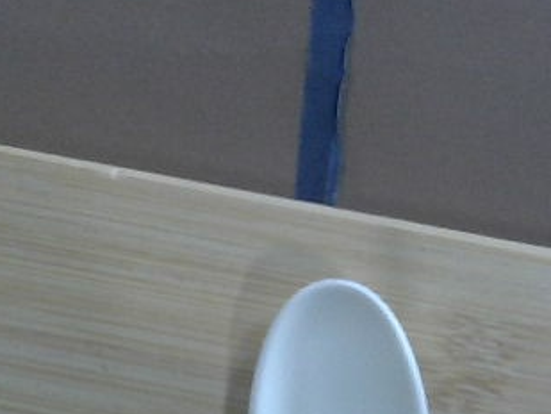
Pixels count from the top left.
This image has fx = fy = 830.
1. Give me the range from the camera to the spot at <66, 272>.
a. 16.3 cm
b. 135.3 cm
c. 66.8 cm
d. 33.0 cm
a
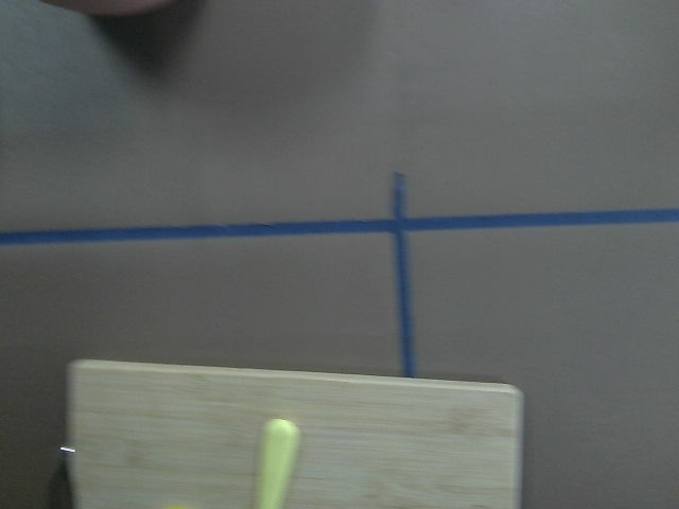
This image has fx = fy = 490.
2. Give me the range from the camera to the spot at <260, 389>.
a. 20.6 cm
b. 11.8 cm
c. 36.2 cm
c
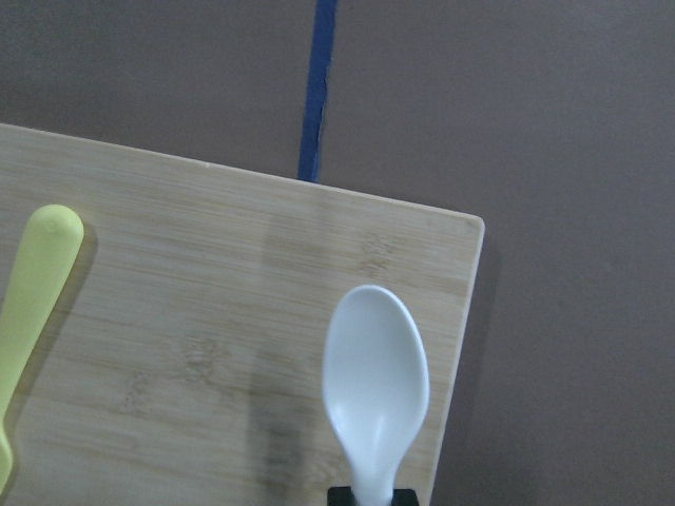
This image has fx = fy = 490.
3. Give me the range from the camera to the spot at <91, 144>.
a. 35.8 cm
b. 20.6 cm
b
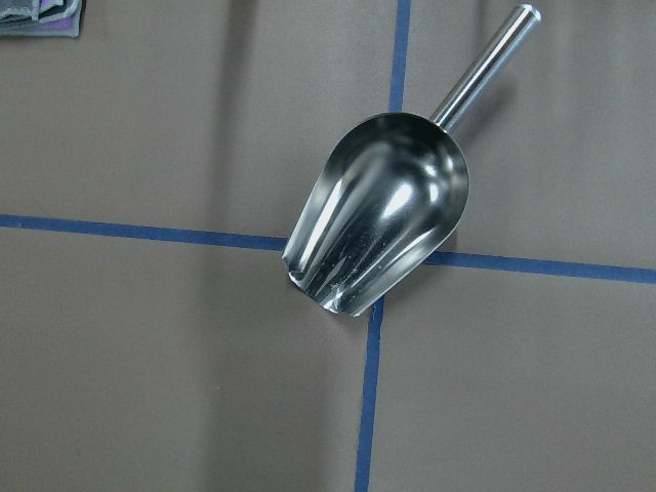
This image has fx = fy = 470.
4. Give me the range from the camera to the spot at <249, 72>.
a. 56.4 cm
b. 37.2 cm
b
